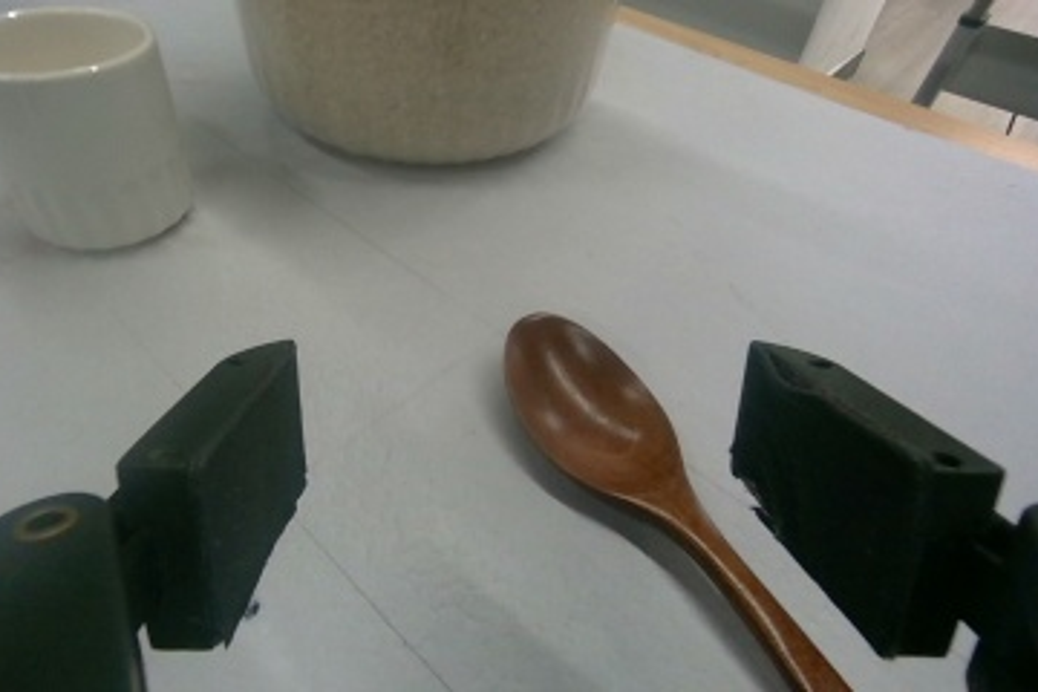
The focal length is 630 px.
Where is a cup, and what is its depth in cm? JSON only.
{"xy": [76, 122], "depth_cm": 19.6}
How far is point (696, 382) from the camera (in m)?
0.21
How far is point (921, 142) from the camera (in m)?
0.34
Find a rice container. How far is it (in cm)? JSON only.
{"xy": [422, 70], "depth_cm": 23.8}
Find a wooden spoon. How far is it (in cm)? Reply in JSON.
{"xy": [604, 419], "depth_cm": 17.8}
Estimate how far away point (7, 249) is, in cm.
23.5
